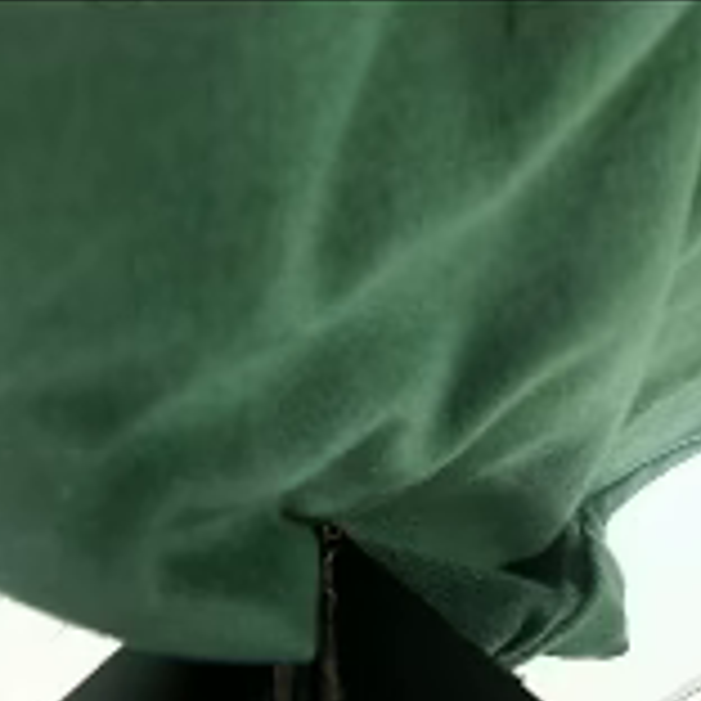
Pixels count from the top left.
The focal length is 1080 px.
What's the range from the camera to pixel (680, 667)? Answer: Roughly 14.7 in
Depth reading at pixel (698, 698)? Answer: Roughly 16.4 in
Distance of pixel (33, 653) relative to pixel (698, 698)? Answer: Roughly 12.8 in
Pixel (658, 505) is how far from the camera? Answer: Roughly 10.6 in
